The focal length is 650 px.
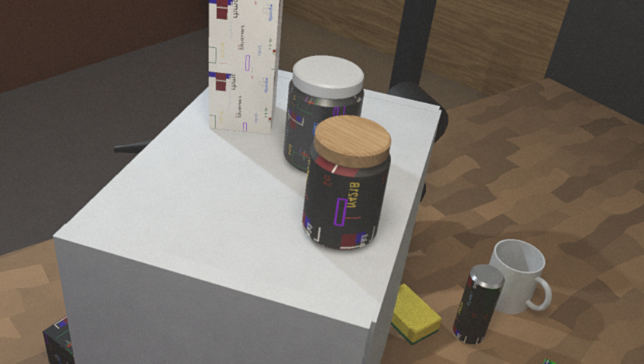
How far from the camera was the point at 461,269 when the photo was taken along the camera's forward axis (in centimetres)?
119.8

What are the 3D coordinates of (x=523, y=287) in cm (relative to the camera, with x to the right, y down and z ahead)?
(33.5, 17.5, 108.0)

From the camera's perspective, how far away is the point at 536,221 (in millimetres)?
1347

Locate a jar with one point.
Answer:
(318, 101)

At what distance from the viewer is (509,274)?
1073 millimetres

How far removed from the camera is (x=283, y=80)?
2.725 ft

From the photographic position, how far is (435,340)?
105.1 cm

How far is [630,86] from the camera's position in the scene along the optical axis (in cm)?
175.4

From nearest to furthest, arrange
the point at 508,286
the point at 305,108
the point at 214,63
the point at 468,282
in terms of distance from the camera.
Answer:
the point at 305,108, the point at 214,63, the point at 468,282, the point at 508,286

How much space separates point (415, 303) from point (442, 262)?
6.52 inches

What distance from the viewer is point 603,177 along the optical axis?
59.70 inches

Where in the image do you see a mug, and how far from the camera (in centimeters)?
(518, 280), 107.2 centimeters

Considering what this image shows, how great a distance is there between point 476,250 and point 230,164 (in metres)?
0.72

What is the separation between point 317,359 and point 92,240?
214 mm

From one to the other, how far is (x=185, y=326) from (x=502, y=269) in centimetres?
66.4

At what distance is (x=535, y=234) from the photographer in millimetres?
1308

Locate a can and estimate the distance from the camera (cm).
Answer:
(478, 303), 99.5 cm

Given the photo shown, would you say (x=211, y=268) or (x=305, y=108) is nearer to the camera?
(x=211, y=268)

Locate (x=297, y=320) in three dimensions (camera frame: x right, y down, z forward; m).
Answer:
(-0.020, 0.110, 0.518)

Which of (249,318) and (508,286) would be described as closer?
(249,318)
